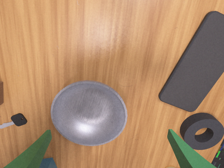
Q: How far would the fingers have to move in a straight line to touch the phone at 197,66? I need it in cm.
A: Around 17.6 cm
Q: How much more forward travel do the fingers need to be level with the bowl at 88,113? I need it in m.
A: Around 0.121 m
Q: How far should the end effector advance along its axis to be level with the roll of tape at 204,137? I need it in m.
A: Around 0.111 m
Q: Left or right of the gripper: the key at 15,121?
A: Left
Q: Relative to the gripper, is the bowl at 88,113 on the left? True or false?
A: True
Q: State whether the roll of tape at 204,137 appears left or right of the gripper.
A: Right
